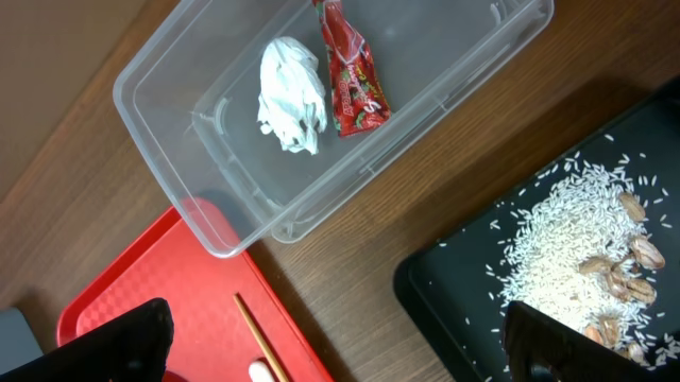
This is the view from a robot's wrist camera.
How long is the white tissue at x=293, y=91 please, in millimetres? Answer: 101 mm
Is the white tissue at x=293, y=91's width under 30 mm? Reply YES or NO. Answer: NO
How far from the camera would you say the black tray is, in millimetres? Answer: 306 mm
